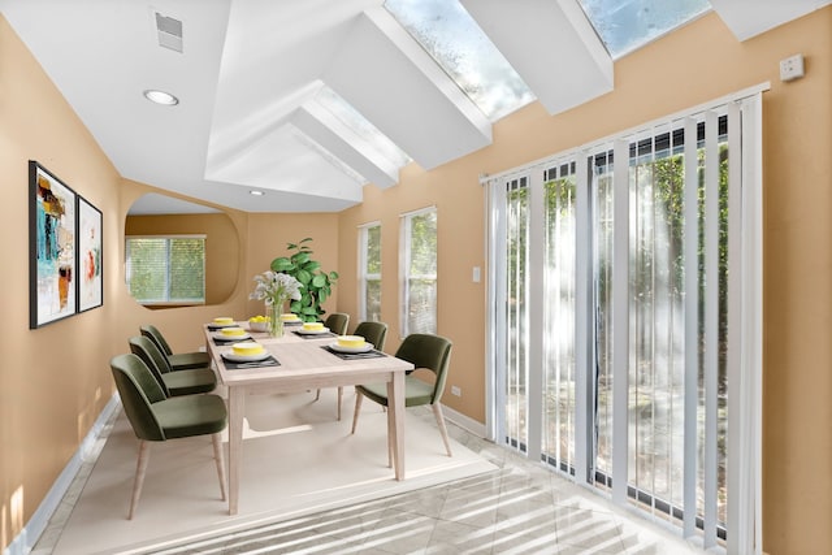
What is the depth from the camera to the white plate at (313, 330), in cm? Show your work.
Opposite edges: (294, 331), (330, 331)
Real span across the line of sight ≈ 29.5 cm
Span in the image = 330 − 294 = 36 px
Focal length ≈ 460 px
Depth = focal length × real span / span in the image = 460 × 29.5 / 36 = 376.9 cm
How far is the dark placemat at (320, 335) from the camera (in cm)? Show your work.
Opposite edges: (294, 334), (343, 334)
Real span across the line of sight ≈ 39.5 cm
Span in the image = 343 − 294 = 49 px
Depth = focal length × real span / span in the image = 460 × 39.5 / 49 = 370.8 cm
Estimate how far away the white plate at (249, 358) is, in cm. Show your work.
Opposite edges: (221, 357), (270, 358)
Real span across the line of sight ≈ 28.0 cm
Span in the image = √((270 − 221)² + (358 − 357)²) = 49 px
Depth = focal length × real span / span in the image = 460 × 28.0 / 49 = 262.9 cm
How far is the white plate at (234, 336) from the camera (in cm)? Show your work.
Opposite edges: (212, 337), (251, 337)
Real span across the line of sight ≈ 28.6 cm
Span in the image = 251 − 212 = 39 px
Depth = focal length × real span / span in the image = 460 × 28.6 / 39 = 337.3 cm
